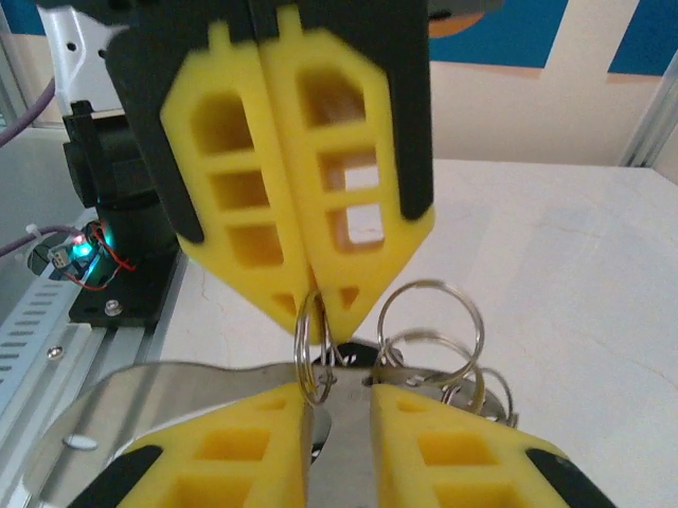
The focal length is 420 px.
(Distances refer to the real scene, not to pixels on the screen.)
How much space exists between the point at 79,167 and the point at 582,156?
0.77m

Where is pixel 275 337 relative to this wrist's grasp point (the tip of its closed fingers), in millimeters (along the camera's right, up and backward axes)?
(-51, -35, -249)

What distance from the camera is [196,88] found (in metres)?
0.07

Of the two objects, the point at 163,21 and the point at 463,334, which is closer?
the point at 163,21

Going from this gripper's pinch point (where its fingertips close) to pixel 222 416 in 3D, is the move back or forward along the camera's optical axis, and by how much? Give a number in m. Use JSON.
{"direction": "back", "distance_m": 0.020}

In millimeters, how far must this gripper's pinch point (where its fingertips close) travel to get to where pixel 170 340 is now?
276

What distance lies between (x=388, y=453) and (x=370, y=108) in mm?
56

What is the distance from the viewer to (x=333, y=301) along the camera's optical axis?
0.298 feet

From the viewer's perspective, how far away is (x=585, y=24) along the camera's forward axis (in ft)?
1.99

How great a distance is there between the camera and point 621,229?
20.68 inches

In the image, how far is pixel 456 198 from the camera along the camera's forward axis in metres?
0.56

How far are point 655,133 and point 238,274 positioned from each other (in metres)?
0.86

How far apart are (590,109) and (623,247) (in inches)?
12.47

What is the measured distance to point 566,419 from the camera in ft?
0.99

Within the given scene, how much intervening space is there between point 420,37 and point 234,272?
5.7cm

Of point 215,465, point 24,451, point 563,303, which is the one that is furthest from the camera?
point 563,303

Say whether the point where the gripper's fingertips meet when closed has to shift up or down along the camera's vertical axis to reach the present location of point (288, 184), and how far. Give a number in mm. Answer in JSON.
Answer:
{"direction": "up", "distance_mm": 47}

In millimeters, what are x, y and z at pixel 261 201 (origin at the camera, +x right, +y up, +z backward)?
(-17, 12, -92)

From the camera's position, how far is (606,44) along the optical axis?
2.055 feet

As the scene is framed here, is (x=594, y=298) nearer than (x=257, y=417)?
No

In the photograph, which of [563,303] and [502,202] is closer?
[563,303]

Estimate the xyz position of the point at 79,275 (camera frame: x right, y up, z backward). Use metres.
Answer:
(-0.230, -0.019, -0.369)

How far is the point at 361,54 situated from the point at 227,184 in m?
0.04

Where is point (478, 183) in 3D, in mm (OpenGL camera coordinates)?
(202, 101, -594)

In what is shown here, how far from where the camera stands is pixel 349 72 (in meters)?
0.07

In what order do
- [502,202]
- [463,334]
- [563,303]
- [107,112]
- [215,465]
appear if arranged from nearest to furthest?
1. [215,465]
2. [107,112]
3. [463,334]
4. [563,303]
5. [502,202]

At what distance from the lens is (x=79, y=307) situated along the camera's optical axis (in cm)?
34.1
